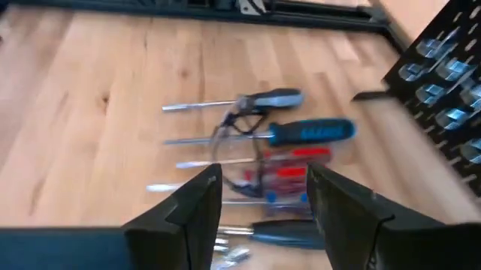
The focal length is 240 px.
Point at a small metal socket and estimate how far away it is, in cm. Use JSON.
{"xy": [470, 149], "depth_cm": 29.4}
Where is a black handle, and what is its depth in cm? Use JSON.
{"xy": [294, 233], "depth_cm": 24.2}
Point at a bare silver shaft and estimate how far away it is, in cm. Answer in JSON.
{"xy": [173, 108], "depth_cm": 33.3}
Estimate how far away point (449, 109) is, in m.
0.310
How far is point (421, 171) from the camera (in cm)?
34.3
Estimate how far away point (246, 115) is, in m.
0.346
